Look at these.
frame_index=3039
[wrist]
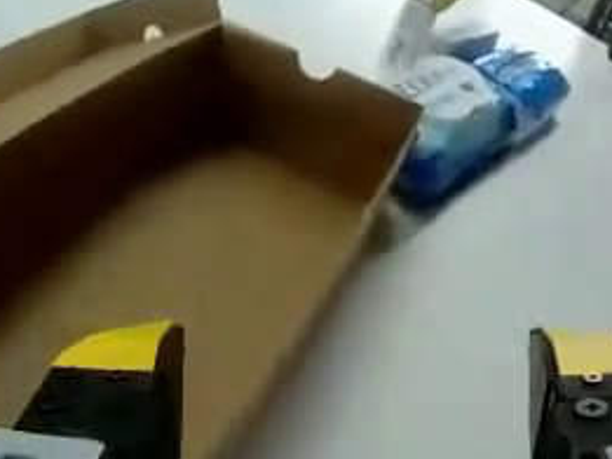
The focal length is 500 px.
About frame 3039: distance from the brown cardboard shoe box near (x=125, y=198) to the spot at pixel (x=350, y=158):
15.2 centimeters
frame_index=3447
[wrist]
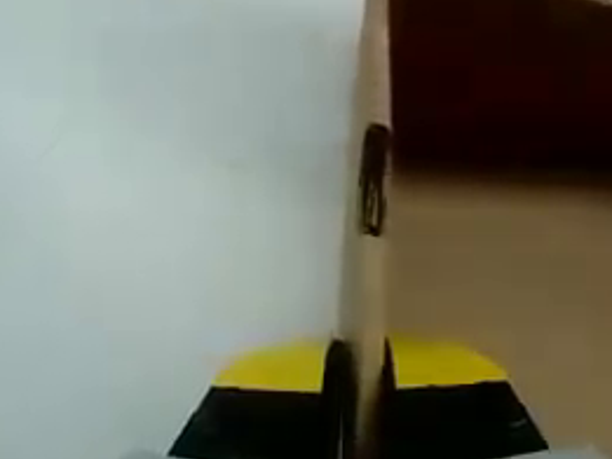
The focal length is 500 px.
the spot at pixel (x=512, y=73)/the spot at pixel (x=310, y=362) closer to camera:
the spot at pixel (x=310, y=362)
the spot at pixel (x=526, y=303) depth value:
17.5 centimeters
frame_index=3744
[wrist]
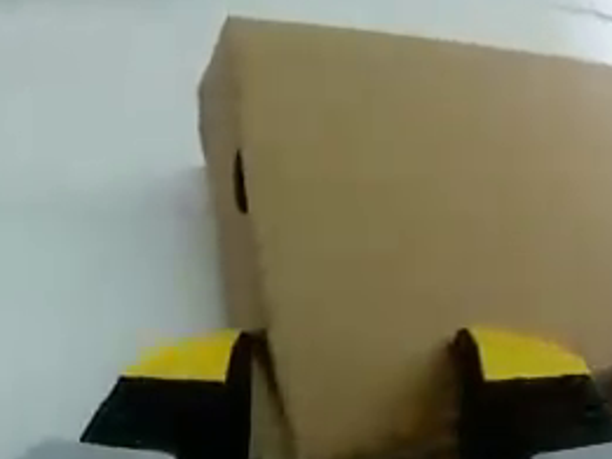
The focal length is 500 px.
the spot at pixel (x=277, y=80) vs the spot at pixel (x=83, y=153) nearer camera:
the spot at pixel (x=277, y=80)
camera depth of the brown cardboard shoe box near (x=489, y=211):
14.8 centimeters
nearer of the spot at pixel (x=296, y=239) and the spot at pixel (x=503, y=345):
the spot at pixel (x=503, y=345)
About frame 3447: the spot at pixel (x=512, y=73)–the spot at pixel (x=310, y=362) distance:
13.2 centimeters
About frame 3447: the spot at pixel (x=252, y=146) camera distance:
21.3 centimeters
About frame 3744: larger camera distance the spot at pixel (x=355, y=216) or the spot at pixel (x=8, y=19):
the spot at pixel (x=8, y=19)
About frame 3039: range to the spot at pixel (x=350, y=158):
33.2 centimeters
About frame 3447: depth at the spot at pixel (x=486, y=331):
17.2 centimeters
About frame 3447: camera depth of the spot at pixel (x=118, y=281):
18.5 centimeters
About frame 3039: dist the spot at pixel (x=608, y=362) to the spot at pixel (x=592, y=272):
30.5 centimeters
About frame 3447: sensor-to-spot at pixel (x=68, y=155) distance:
20.8 centimeters
